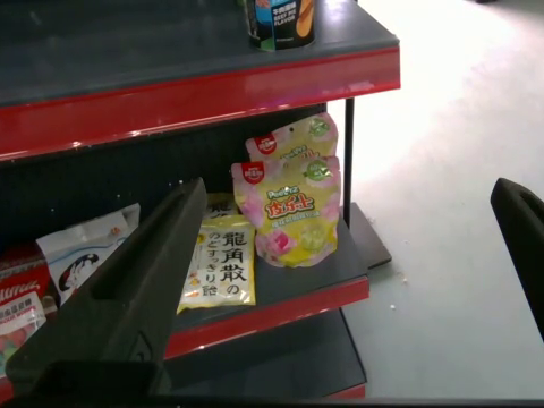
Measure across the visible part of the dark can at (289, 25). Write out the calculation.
Physical size: about 6.1 cm
Opposite edges: (248, 25), (313, 25)
Apparent size = 313 - 248 = 65 px
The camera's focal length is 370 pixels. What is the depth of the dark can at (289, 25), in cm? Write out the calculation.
Depth = focal length * physical size / apparent size = 370 * 6.1 / 65 = 34.7 cm
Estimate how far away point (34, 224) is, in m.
0.769
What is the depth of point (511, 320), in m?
1.212
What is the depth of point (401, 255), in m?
1.380
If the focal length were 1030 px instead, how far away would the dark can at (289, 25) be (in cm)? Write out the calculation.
Depth = focal length * physical size / apparent size = 1030 * 6.1 / 65 = 96.7 cm
